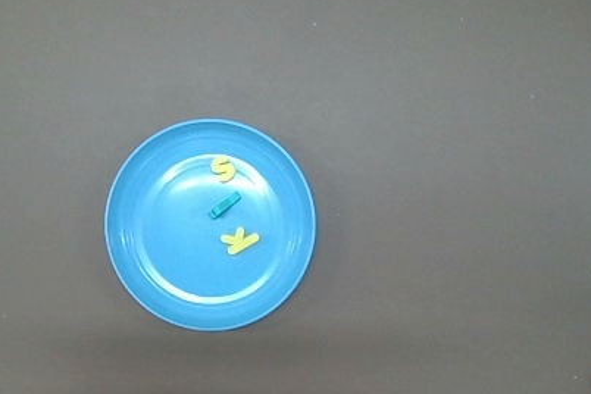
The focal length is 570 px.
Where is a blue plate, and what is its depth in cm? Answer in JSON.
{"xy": [166, 224], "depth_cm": 55.1}
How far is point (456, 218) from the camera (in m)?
0.548
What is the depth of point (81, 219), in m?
0.563
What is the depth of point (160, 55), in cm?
54.4
